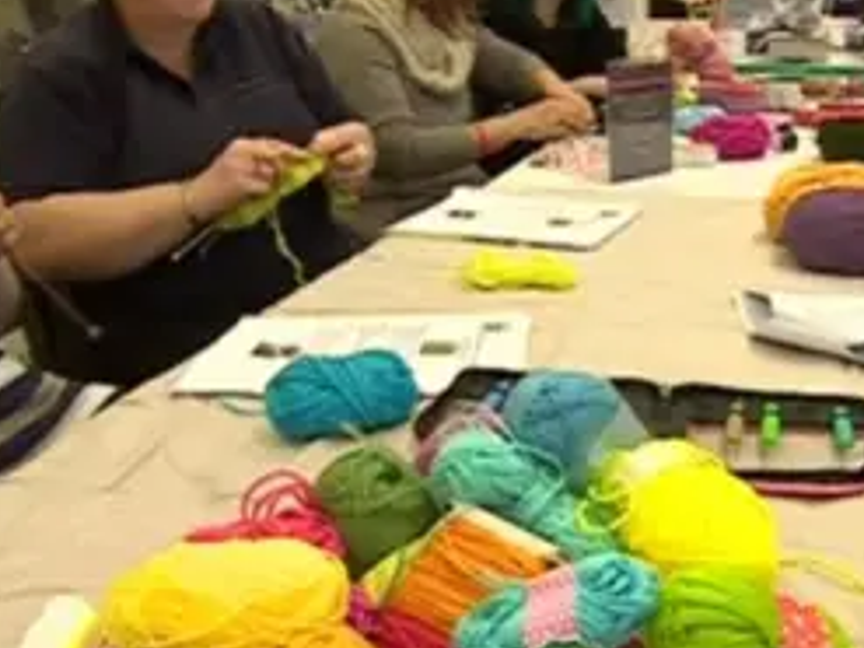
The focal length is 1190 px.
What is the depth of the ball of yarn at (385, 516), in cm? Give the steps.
Endpoints: (342, 452), (404, 547)
Actual span ≈ 7.1 cm
Span in pixels = √((404 − 342)² + (547 − 452)²) = 113 px
Distance = focal length × actual span / span in pixels = 1190 × 7.1 / 113 = 74.8 cm
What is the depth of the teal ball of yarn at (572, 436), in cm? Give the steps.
Endpoints: (515, 382), (589, 480)
Actual span ≈ 8.4 cm
Span in pixels = √((589 − 515)² + (480 − 382)²) = 123 px
Distance = focal length × actual span / span in pixels = 1190 × 8.4 / 123 = 81.3 cm
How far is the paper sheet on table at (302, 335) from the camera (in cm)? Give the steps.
Endpoints: (183, 364), (528, 360)
Actual span ≈ 36.9 cm
Span in pixels = √((528 − 183)² + (364 − 360)²) = 345 px
Distance = focal length × actual span / span in pixels = 1190 × 36.9 / 345 = 127.3 cm
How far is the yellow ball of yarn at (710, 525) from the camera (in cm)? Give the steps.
Endpoints: (618, 514), (777, 523)
Actual span ≈ 9.3 cm
Span in pixels = √((777 − 618)² + (523 − 514)²) = 159 px
Distance = focal length × actual span / span in pixels = 1190 × 9.3 / 159 = 69.6 cm
